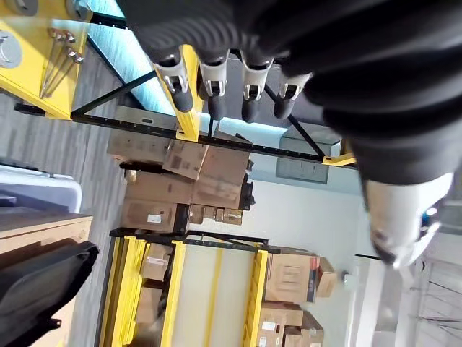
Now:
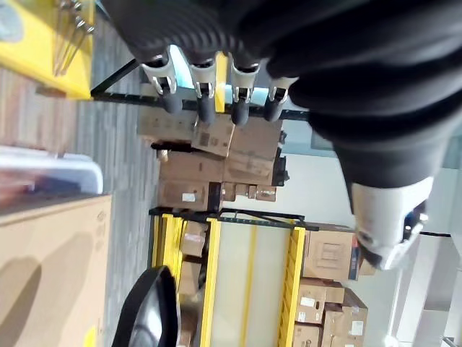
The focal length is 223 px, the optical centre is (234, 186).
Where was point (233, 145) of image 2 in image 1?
[203, 170]
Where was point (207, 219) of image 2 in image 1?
[172, 241]
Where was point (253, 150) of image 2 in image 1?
[221, 175]
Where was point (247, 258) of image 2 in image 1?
[211, 282]
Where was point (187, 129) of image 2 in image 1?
[160, 151]
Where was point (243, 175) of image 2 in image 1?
[211, 198]
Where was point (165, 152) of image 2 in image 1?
[134, 172]
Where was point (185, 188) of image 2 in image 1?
[151, 209]
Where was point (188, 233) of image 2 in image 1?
[151, 256]
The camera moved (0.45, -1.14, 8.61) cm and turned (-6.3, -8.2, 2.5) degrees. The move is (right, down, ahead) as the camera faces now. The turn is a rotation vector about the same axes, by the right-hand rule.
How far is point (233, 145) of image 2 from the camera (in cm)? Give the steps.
In image 1: (203, 170)
Lens distortion: small
With the camera's turn undone = (203, 170) rotated by (6.3, 8.2, -2.5) degrees = (234, 146)
Parallax in x = 234 - 233 = 1 px, too small to triangulate
Estimated depth ≈ 135.7 cm
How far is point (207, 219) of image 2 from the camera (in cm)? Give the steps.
In image 1: (172, 241)
Lens distortion: small
With the camera's turn undone = (172, 241) rotated by (6.3, 8.2, -2.5) degrees = (208, 216)
Parallax in y = 216 - 219 = -3 px, too small to triangulate
Estimated depth ≈ 166.2 cm
